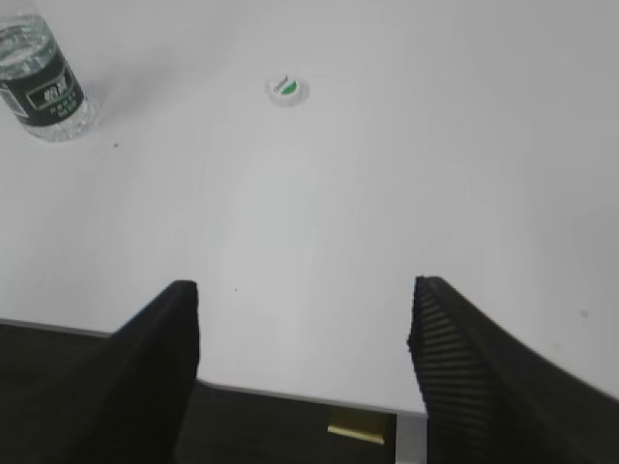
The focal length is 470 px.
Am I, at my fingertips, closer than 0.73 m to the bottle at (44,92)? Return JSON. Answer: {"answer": true}
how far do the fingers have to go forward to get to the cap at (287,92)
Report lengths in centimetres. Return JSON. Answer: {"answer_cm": 31.2}
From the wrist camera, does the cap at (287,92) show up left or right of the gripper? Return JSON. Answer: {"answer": "left"}
